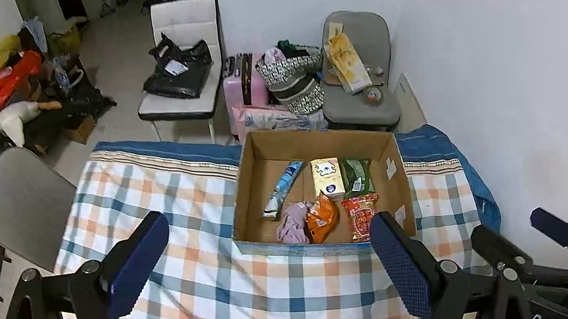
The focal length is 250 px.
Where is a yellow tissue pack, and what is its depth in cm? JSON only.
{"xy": [326, 178], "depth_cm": 53.4}
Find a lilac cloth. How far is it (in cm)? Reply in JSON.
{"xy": [293, 227], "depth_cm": 46.0}
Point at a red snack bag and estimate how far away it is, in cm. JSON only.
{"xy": [361, 216], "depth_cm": 48.2}
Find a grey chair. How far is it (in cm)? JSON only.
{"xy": [373, 42], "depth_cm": 121.1}
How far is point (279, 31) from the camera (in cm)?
123.6
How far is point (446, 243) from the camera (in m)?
0.444
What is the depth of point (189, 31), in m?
1.231
